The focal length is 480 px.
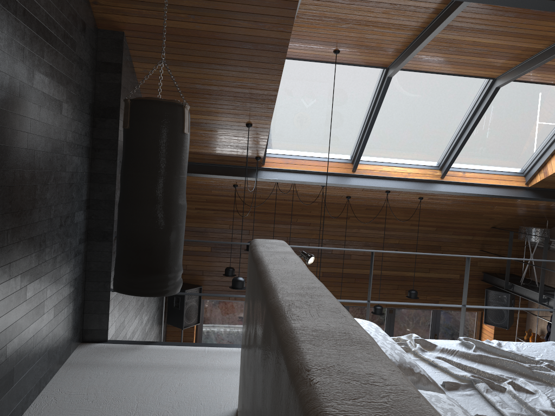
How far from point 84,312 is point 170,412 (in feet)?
5.02

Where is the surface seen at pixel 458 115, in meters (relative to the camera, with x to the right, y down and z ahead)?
(2.35, -1.19, 6.26)

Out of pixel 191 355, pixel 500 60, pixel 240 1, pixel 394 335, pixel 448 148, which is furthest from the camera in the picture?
pixel 394 335

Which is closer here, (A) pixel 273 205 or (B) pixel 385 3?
(B) pixel 385 3

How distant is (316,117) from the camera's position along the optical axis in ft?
20.5

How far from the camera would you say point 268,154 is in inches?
264

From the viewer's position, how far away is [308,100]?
6026mm

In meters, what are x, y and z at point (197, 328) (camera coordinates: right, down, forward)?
(-1.55, 2.36, 9.34)

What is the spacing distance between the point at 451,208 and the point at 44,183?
265 inches

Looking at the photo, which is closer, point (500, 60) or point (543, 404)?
point (543, 404)

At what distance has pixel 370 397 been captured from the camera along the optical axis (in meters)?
0.83

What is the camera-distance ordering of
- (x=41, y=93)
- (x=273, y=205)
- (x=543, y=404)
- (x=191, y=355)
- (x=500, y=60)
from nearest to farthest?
(x=543, y=404), (x=41, y=93), (x=191, y=355), (x=500, y=60), (x=273, y=205)

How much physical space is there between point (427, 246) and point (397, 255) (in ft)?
2.08

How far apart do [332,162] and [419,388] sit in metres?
5.07

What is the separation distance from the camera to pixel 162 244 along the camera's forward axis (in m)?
3.07

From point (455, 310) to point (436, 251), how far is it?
4.01 ft

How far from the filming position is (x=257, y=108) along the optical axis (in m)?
5.11

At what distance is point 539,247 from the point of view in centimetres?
880

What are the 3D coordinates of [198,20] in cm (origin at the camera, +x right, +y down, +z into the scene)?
(-63, -149, 384)

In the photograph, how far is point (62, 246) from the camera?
339 centimetres

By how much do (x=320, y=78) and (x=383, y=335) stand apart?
4.09 meters

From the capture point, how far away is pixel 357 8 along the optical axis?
4186mm
